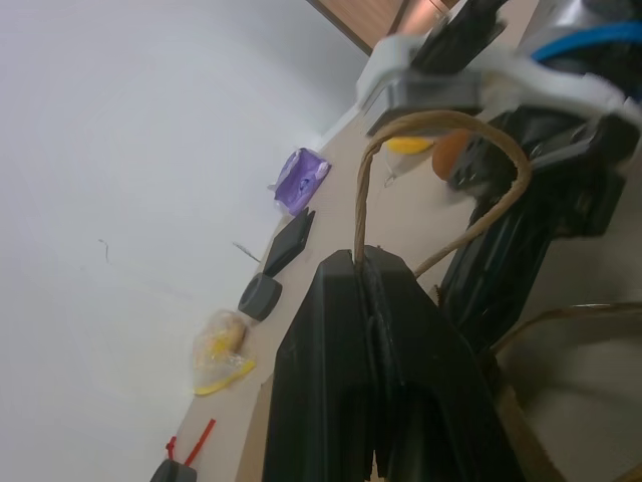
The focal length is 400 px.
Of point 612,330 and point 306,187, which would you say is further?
point 306,187

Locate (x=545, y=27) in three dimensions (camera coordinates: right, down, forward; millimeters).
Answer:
(95, -91, 165)

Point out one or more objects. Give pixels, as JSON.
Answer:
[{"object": "cord handle", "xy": [362, 191]}]

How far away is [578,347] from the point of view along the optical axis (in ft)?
0.543

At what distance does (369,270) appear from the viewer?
79 millimetres

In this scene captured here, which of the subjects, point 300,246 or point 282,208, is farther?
point 282,208

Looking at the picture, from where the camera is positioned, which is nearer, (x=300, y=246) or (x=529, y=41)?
(x=529, y=41)

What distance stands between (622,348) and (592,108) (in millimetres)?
92

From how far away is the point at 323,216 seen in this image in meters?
0.606

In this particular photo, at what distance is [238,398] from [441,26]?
1.521 feet

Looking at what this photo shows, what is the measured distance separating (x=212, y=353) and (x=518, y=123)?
19.07 inches

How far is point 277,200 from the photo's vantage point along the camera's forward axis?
0.745 m

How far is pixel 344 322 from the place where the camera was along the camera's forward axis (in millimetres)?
65

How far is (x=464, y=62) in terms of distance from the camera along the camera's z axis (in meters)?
0.131

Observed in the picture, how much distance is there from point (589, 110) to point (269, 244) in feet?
2.236

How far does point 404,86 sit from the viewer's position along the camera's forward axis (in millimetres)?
132

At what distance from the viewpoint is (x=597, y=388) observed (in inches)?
5.93

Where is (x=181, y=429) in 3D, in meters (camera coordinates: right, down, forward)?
(-0.210, 0.281, 0.589)
